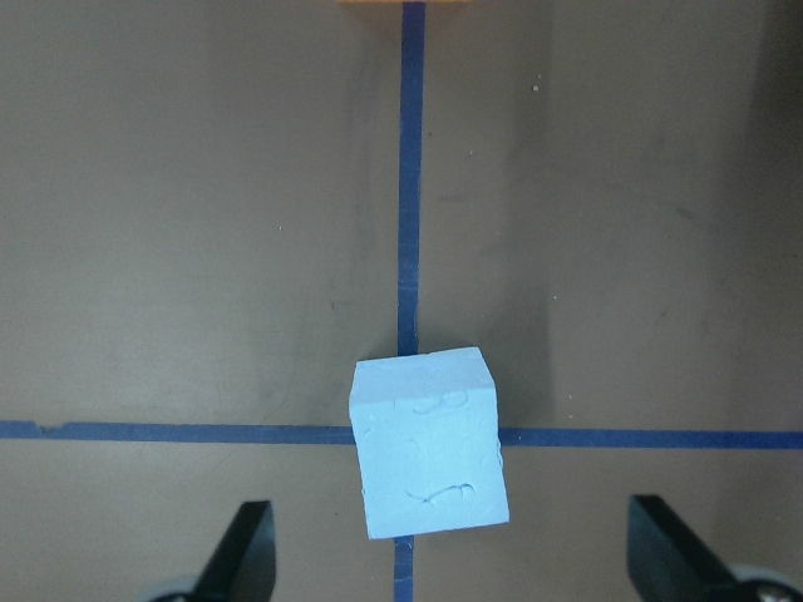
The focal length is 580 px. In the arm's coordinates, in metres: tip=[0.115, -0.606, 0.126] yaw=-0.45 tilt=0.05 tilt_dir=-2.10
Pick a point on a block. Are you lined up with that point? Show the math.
Block: pixel (422, 410)
Where the gripper would land: (434, 417)
Offset right in the picture: about -0.005 m
Offset up in the picture: about 0.003 m
Picture right, in the arm's axes = (cos(yaw), sin(yaw)) = (cos(-0.45), sin(-0.45)) = (0.900, -0.435)
Picture up, in the arm's axes = (-sin(yaw), cos(yaw)) = (0.435, 0.900)
Move = offset right * picture right + offset up * picture up = -0.005 * (0.900, -0.435) + 0.003 * (0.435, 0.900) = (-0.003, 0.005) m
Target = tip + move = (0.115, -0.606) + (-0.003, 0.005) = (0.112, -0.601) m
Distance to move = sqrt((-0.003)^2 + 0.005^2) = 0.006 m
Lined up (within 0.02 m)? 0.006 < 0.02, so yes
